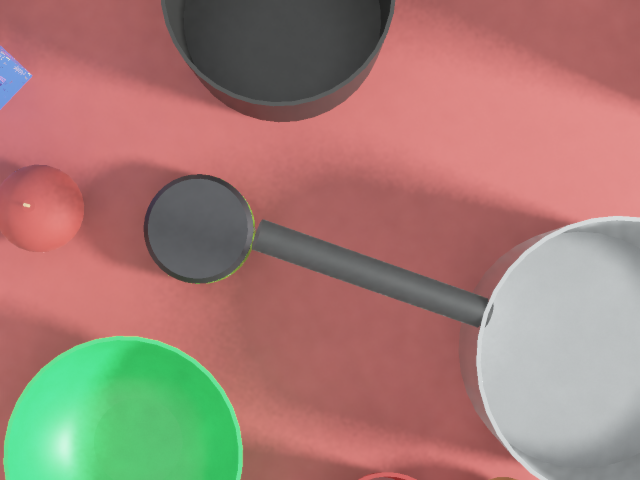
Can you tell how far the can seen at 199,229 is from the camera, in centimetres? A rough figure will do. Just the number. 82
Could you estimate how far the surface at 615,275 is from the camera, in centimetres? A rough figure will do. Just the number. 85
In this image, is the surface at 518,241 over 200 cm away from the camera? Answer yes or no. No.
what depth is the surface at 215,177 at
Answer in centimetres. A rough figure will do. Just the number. 83
